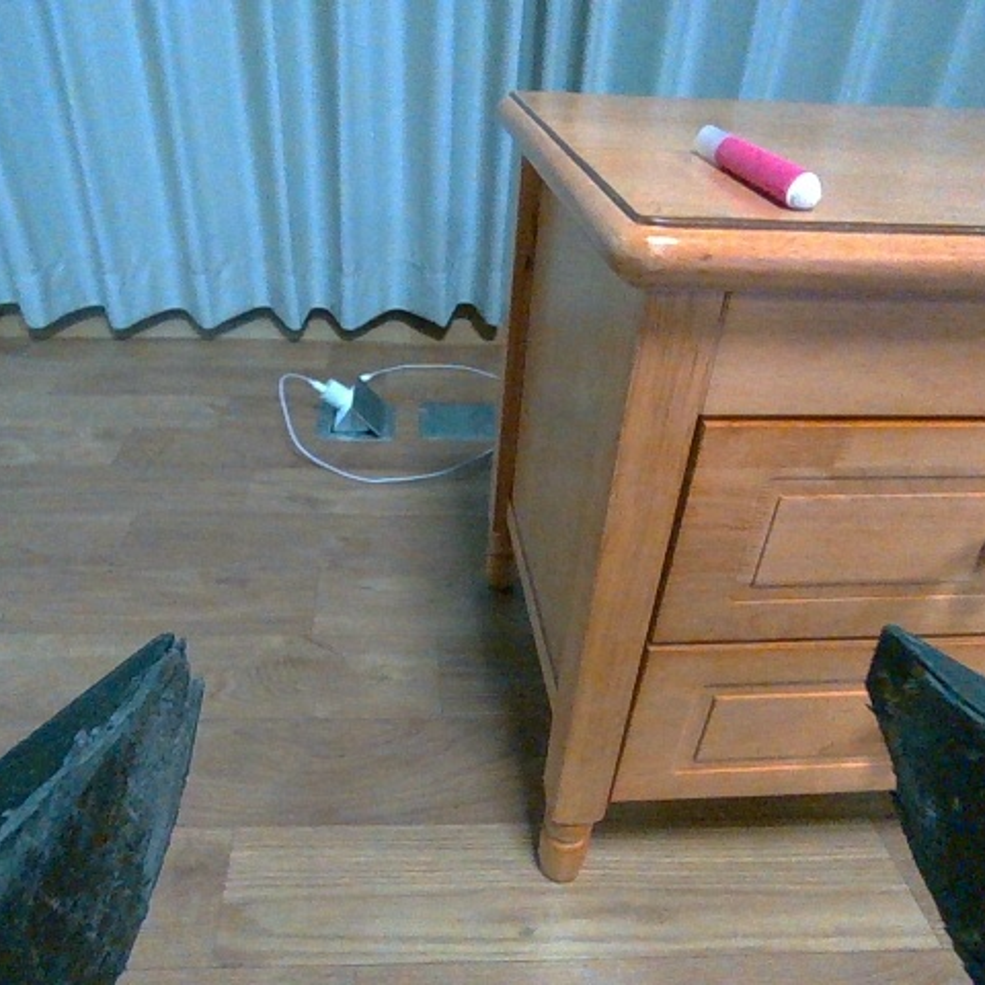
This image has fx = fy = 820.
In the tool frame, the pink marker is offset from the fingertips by 14.5 centimeters right, 1.2 centimeters up and 30.0 centimeters forward.
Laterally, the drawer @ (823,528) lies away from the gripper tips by 20.0 centimeters right.
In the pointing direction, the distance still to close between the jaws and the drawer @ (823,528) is 30.2 centimeters.
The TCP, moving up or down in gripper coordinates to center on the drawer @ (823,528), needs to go 16.5 centimeters down.
